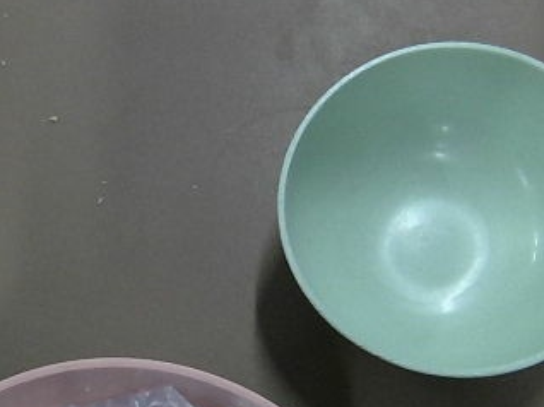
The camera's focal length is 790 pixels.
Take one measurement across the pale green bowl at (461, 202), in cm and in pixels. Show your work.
Actual size ~ 13.4 cm
Edges: (460, 43), (460, 375)
Apparent size = 375 - 43 = 332 px
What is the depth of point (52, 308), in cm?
37.6
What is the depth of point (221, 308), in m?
0.366
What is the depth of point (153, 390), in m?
0.281
